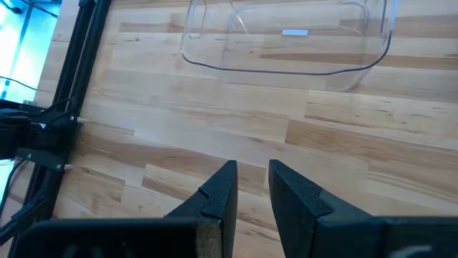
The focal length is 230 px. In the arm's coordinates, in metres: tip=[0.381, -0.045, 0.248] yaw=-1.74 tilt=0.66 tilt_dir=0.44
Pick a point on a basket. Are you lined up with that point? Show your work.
Basket: pixel (286, 54)
Spot straight below the gripper: (310, 169)
Gap right in the image ≈ -0.029 m
Gap up in the image ≈ 0.186 m
Image right, in the arm's axes = (cos(yaw), sin(yaw)) = (cos(-1.74), sin(-1.74)) = (-0.168, -0.986)
Image up, in the arm's axes = (-sin(yaw), cos(yaw)) = (0.986, -0.168)
Move = gap right × image right + gap up × image up = -0.029 × (-0.168, -0.986) + 0.186 × (0.986, -0.168) = (0.188, -0.003) m
Target = tip + move = (0.381, -0.045) + (0.188, -0.003) = (0.569, -0.048) m
Distance to move = √(0.188² + (-0.003)²) = 0.188 m
Lined up (within 0.02 m)? 0.188 ≥ 0.02, so no
